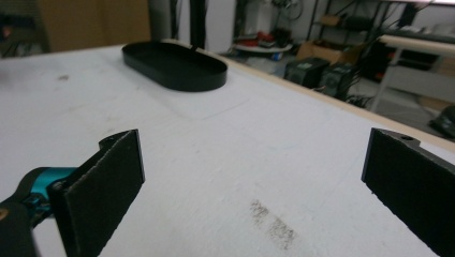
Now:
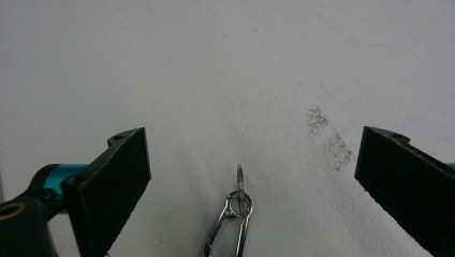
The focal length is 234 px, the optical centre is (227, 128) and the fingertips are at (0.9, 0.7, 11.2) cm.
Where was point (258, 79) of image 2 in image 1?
[206, 188]
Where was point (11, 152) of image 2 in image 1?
out of view
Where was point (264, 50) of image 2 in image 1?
[207, 166]
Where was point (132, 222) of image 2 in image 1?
out of view
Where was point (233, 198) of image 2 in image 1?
out of view
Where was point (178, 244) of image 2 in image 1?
out of view
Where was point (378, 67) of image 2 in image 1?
[293, 162]
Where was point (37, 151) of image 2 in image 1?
out of view
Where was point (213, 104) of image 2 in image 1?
[171, 216]
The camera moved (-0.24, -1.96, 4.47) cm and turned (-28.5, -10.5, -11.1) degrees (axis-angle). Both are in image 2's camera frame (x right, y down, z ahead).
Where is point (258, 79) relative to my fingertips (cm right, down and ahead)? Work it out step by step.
Match in image 1: (206, 188)
Lens distortion: small
Corrected for the turn = (206, 188) rotated by (28.5, 10.5, 11.1) degrees = (250, 69)
Shift in y = 69 - 79 = -10 px
Pixels from centre = 69 - 128 = -59 px
Depth = (focal length × move down - pixels from centre × move ahead) / shift = (234 × (-1.96) - (-59) × 4.47) / (-10) = (-458.64 - (-263.73)) / (-10) = -194.91 / (-10) = 19.5 cm
Right of the camera = (x - centre x) × depth / focal length = (258 - 227) × 19.5 / 234 = 2.6 cm
Down from the camera = (y - centre y) × depth / focal length = (79 - 128) × 19.5 / 234 = -4.1 cm
From the fingertips = (right, down, depth) - fingertips = (2.6, -4.1, 19.5) - (0.9, 0.7, 11.2) = (1.7, -4.8, 8.3) cm
Would closing now pinch that exact spot? no
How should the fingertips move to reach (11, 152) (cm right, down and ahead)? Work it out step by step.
Match in image 1: out of view, so can't triangulate
Depth by eye ≈ 15.6 cm
Right of the camera = (x - centre x) × depth / focal length = (11 - 227) × 15.6 / 234 = -14.4 cm
Down from the camera = (y - centre y) × depth / focal length = (152 - 128) × 15.6 / 234 = 1.6 cm
From the fingertips = (right, down, depth) - fingertips = (-14.4, 1.6, 15.6) - (0.9, 0.7, 11.2) = (-15.3, 0.9, 4.4) cm
Would closing now pinch that exact spot? no
